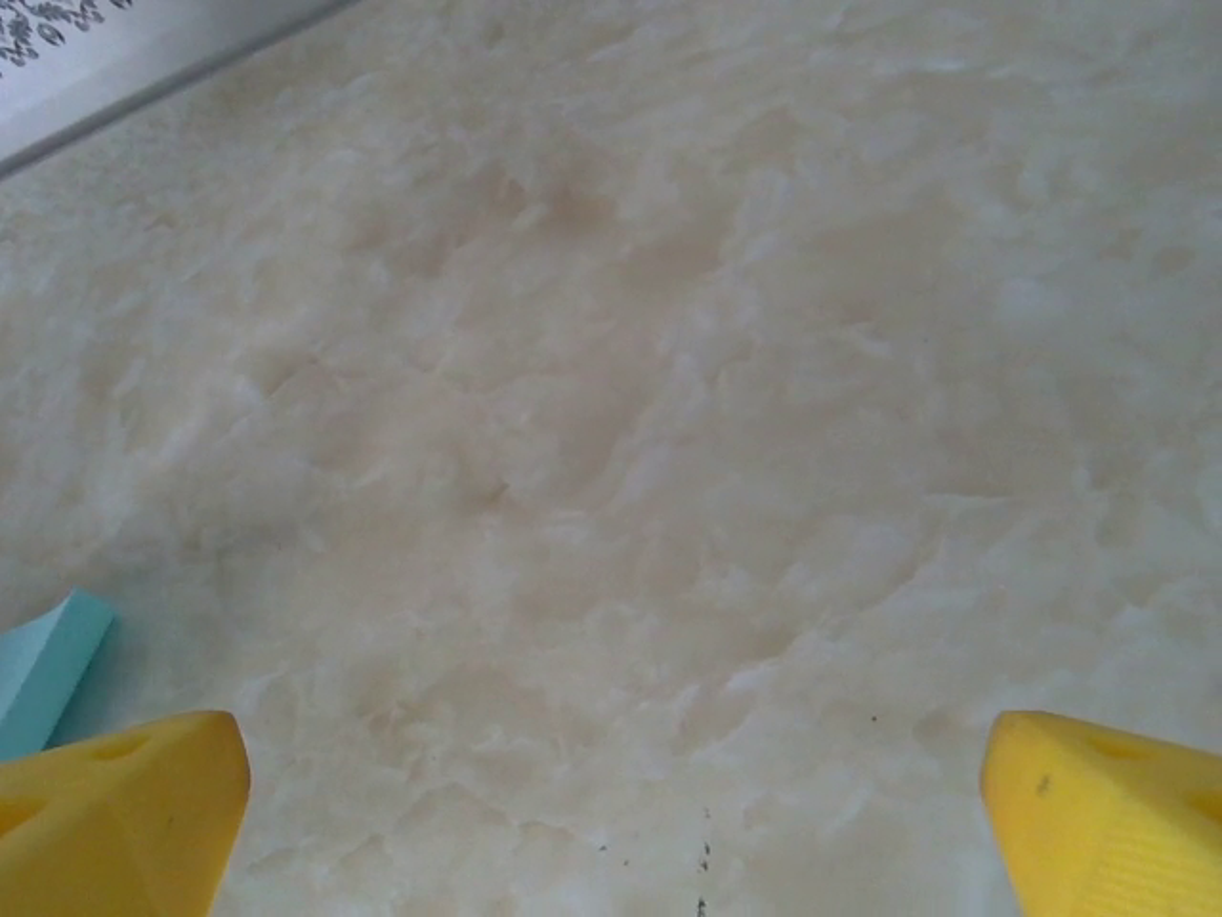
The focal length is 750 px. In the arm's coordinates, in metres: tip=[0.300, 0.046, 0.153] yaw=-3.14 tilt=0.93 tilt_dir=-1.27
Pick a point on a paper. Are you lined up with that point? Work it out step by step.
Paper: at (42, 667)
Spot straight below the gripper: (798, 778)
Gap right in the picture: about -0.304 m
Gap up in the picture: about 0.045 m
Picture right, in the arm's axes = (cos(yaw), sin(yaw)) = (cos(-3.14), sin(-3.14)) = (-1.000, -0.002)
Picture up, in the arm's axes = (-sin(yaw), cos(yaw)) = (0.002, -1.000)
Move = gap right * picture right + gap up * picture up = -0.304 * (-1.000, -0.002) + 0.045 * (0.002, -1.000) = (0.304, -0.044) m
Goal = tip + move = (0.300, 0.046) + (0.304, -0.044) = (0.604, 0.002) m
Length of the move = sqrt(0.304^2 + (-0.044)^2) = 0.307 m
Lined up (within 0.02 m)? 0.307 >= 0.02, so no
